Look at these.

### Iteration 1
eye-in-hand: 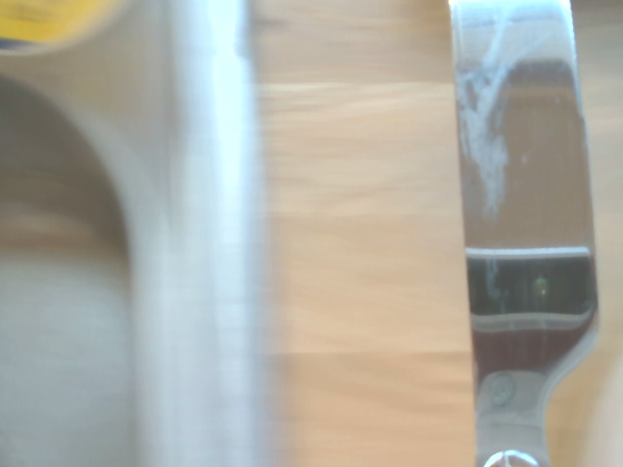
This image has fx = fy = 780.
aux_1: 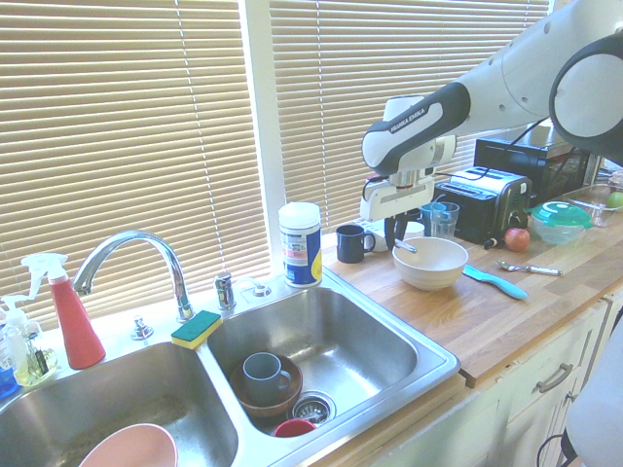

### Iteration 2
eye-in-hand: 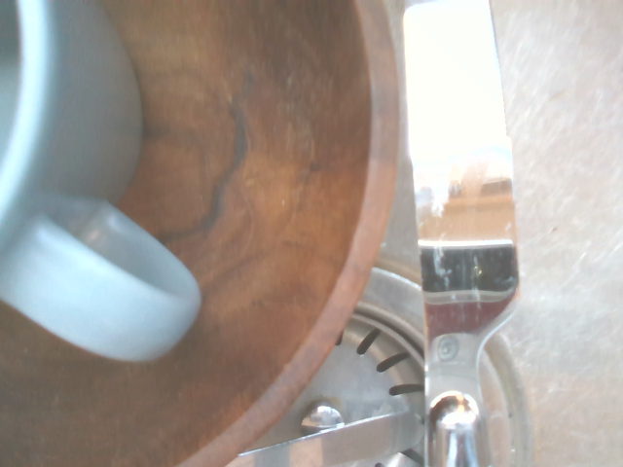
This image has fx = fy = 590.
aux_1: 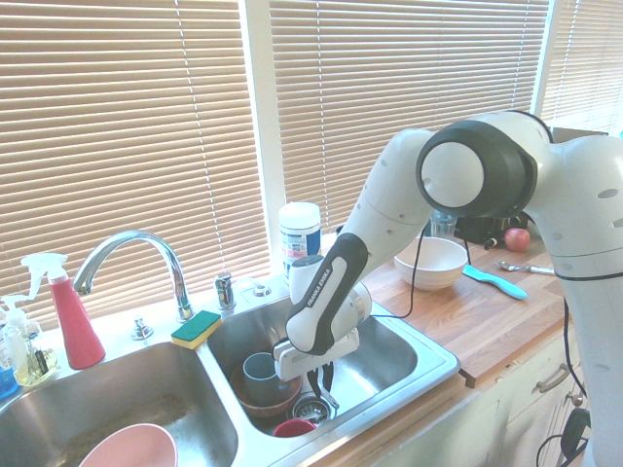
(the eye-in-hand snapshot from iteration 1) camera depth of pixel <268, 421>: 27.8 centimeters.
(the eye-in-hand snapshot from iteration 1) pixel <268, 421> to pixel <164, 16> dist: 15.8 centimeters.
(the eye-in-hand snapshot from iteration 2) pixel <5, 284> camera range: 9.8 centimeters.
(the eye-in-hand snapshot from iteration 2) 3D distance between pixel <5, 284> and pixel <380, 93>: 7.7 centimeters.
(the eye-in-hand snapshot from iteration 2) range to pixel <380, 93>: 12.0 centimeters.
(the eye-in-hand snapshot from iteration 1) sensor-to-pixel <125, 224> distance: 28.9 centimeters.
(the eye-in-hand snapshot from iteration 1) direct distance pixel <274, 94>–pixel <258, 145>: 2.1 centimeters.
